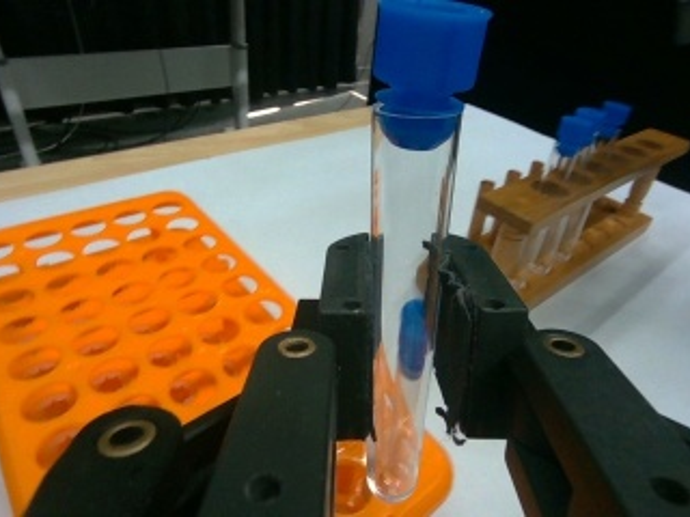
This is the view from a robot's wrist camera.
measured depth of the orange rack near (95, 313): 215 millimeters.
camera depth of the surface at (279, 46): 2339 millimeters.
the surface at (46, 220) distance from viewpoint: 265 millimeters.
